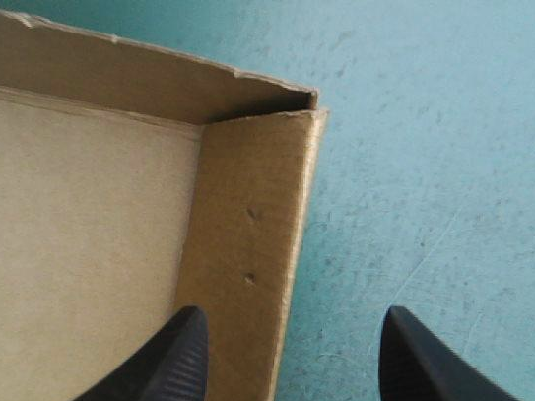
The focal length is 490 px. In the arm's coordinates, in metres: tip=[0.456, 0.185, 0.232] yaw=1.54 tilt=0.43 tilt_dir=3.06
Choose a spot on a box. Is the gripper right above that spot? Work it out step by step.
Box: at (142, 171)
Where the gripper would land: (287, 320)
Error right in the image ≈ -0.076 m
Error up in the image ≈ 0.061 m
Image right, in the arm's axes = (cos(yaw), sin(yaw)) = (cos(1.54), sin(1.54)) = (0.031, 1.000)
Image up, in the arm's axes = (-sin(yaw), cos(yaw)) = (-1.000, 0.031)
Move = error right * image right + error up * image up = -0.076 * (0.031, 1.000) + 0.061 * (-1.000, 0.031) = (-0.063, -0.074) m
Goal = tip + move = (0.456, 0.185) + (-0.063, -0.074) = (0.393, 0.111) m
Distance to move = sqrt((-0.063)^2 + (-0.074)^2) = 0.097 m
Lined up (within 0.02 m)? 0.097 >= 0.02, so no
